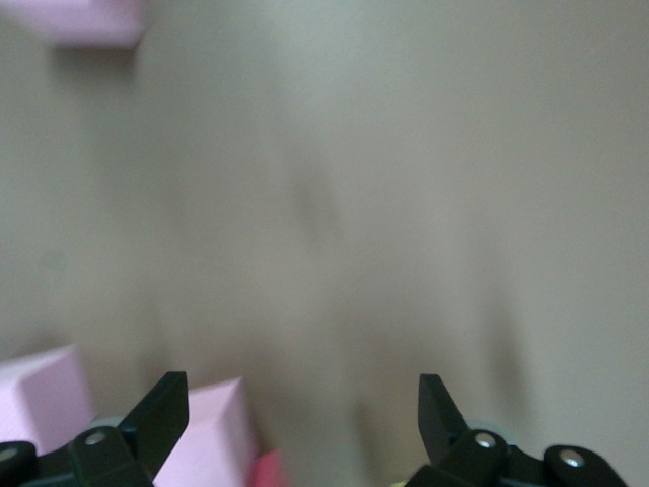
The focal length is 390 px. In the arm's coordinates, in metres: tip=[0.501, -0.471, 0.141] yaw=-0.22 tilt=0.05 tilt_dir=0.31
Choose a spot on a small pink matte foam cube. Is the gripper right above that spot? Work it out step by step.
Small pink matte foam cube: at (66, 22)
Spot straight below the gripper: (307, 315)
Error right in the picture ≈ -0.147 m
Error up in the picture ≈ 0.202 m
Picture right, in the arm's axes = (cos(yaw), sin(yaw)) = (cos(-0.22), sin(-0.22)) = (0.976, -0.218)
Picture up, in the arm's axes = (-sin(yaw), cos(yaw)) = (0.218, 0.976)
Move = error right · picture right + error up · picture up = -0.147 · (0.976, -0.218) + 0.202 · (0.218, 0.976) = (-0.099, 0.229) m
Goal = tip + move = (0.501, -0.471) + (-0.099, 0.229) = (0.402, -0.242) m
Length of the move = √((-0.099)² + 0.229²) = 0.249 m
Lined up (within 0.02 m)? 0.249 ≥ 0.02, so no
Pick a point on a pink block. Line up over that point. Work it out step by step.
Pink block: at (46, 403)
Spot straight below the gripper: (307, 315)
Error right in the picture ≈ -0.183 m
Error up in the picture ≈ -0.049 m
Picture right, in the arm's axes = (cos(yaw), sin(yaw)) = (cos(-0.22), sin(-0.22)) = (0.976, -0.218)
Picture up, in the arm's axes = (-sin(yaw), cos(yaw)) = (0.218, 0.976)
Move = error right · picture right + error up · picture up = -0.183 · (0.976, -0.218) + (-0.049) · (0.218, 0.976) = (-0.189, -0.008) m
Goal = tip + move = (0.501, -0.471) + (-0.189, -0.008) = (0.312, -0.479) m
Length of the move = √((-0.189)² + (-0.008)²) = 0.189 m
Lined up before the move (within 0.02 m)? 0.189 ≥ 0.02, so no
